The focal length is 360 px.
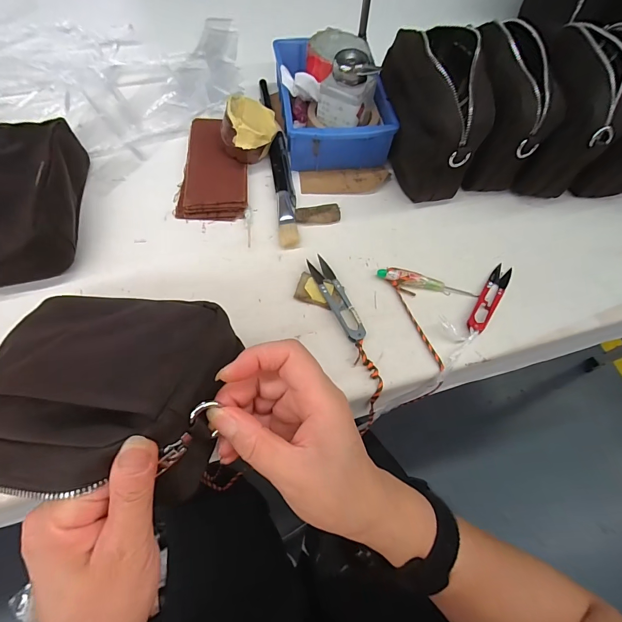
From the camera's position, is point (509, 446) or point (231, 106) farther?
point (509, 446)

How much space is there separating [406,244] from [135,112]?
0.39 meters

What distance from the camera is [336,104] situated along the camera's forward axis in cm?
41.8

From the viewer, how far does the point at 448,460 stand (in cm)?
127.1

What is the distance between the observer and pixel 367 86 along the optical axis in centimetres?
40.7

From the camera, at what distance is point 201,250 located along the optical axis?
400 mm

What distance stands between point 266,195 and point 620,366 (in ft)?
3.98

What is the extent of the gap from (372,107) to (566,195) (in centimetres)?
26.5

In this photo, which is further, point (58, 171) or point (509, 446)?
point (509, 446)

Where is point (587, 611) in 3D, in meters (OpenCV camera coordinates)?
(0.196, 0.213, 0.256)

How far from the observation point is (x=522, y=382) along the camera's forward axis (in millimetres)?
1141

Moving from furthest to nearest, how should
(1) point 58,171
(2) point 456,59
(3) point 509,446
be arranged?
1. (3) point 509,446
2. (2) point 456,59
3. (1) point 58,171

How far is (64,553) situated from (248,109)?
432 millimetres

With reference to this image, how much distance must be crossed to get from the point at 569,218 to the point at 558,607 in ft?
1.33

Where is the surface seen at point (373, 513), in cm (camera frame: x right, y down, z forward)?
(3.6, 11.8, 21.1)

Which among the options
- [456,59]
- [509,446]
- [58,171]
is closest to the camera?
[58,171]

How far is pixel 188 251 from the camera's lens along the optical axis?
0.40 meters

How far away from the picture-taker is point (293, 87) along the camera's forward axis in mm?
437

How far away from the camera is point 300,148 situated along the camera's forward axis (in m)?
0.43

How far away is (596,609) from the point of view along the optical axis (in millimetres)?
257

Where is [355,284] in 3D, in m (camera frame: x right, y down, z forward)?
(0.048, -0.029, 0.388)

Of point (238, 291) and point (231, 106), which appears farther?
point (231, 106)

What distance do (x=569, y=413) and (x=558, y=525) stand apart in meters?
0.33
